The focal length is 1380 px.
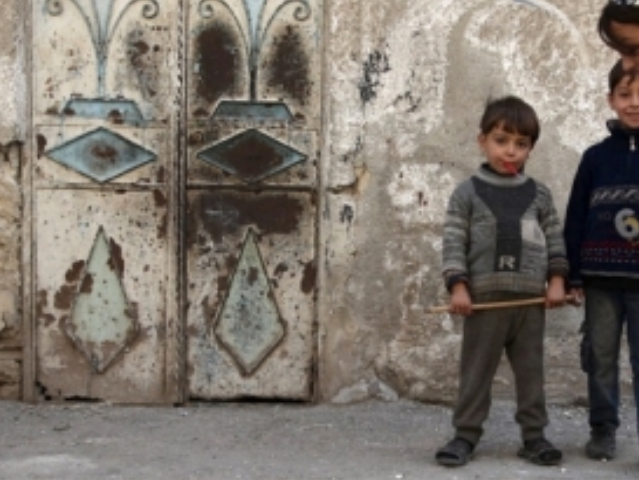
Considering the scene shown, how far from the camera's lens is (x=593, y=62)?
18.9 feet

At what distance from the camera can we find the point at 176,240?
587cm

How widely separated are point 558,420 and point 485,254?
1.09 metres

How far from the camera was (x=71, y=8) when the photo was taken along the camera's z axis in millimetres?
5841

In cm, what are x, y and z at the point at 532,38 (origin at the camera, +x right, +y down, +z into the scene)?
(89, -84, 573)

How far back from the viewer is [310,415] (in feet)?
18.7

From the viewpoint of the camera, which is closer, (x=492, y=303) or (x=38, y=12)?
(x=492, y=303)

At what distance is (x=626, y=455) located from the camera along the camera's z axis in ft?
16.6

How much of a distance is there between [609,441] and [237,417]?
1563mm

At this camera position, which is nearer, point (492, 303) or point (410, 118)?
point (492, 303)

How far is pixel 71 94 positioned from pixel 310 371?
155cm

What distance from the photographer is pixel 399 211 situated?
5.76 meters

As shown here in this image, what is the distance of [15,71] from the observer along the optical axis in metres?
5.80

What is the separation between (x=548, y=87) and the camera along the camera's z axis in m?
5.75

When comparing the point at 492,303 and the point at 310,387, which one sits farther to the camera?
the point at 310,387

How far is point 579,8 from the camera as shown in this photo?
5.72 m

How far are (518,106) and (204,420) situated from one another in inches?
73.3

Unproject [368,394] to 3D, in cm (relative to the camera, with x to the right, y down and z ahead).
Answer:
(21, 66, 582)

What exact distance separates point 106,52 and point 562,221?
80.2 inches

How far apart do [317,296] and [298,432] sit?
2.19 ft

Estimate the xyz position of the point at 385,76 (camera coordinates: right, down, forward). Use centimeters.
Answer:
(27, -68, 573)
